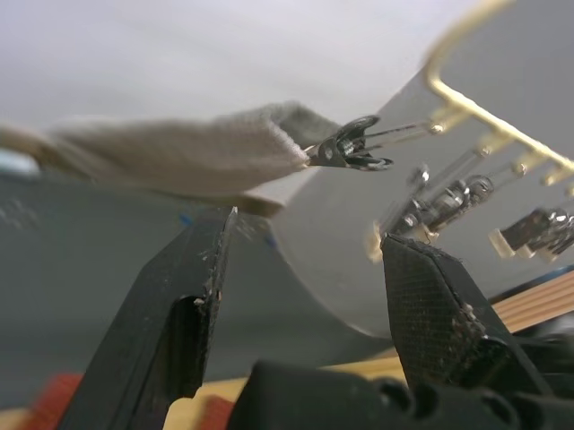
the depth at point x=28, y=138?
82.3 cm
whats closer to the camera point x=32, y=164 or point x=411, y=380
point x=411, y=380
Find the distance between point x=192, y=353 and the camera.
6.8 cm
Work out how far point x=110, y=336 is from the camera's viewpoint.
6.2 cm
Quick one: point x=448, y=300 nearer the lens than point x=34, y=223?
yes
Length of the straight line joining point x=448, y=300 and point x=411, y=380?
2.2 cm
